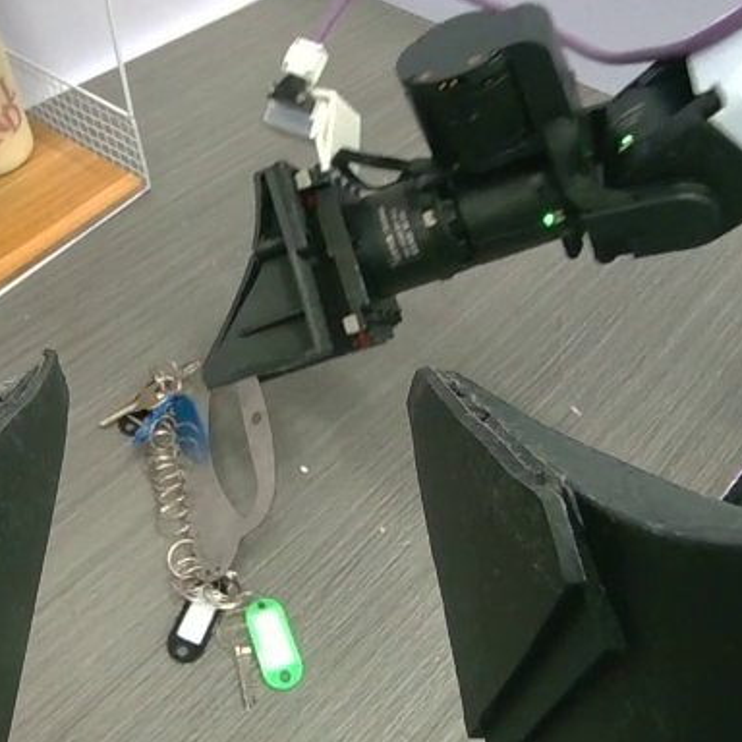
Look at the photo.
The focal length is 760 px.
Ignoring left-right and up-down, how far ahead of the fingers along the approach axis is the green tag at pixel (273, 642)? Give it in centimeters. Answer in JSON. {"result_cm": 3.5}
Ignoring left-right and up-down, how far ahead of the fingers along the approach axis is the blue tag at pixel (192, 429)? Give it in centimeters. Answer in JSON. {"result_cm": 17.3}
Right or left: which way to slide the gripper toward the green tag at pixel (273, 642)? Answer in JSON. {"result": "right"}
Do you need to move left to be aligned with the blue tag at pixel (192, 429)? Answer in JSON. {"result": true}
